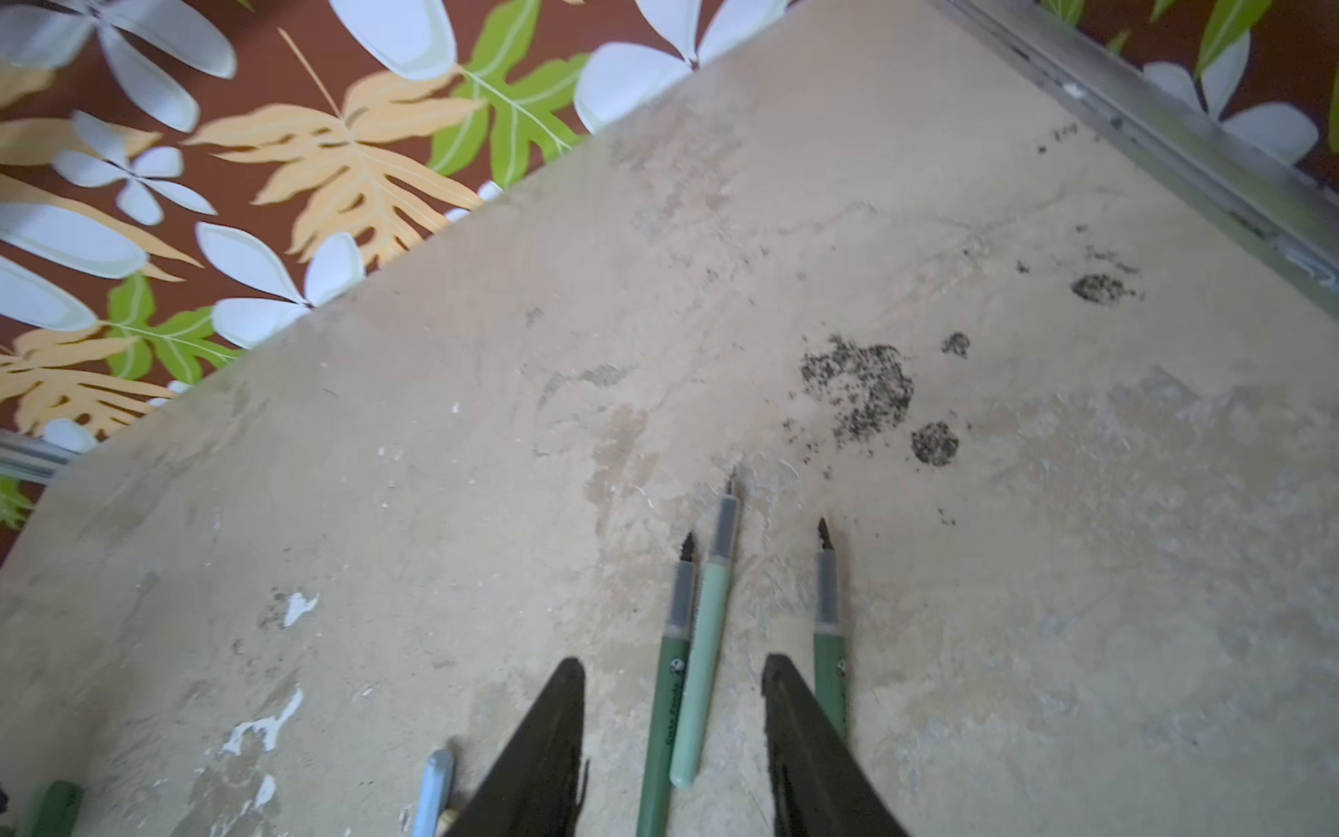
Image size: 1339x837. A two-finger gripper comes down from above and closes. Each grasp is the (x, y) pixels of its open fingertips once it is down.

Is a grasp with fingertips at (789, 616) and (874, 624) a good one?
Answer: Yes

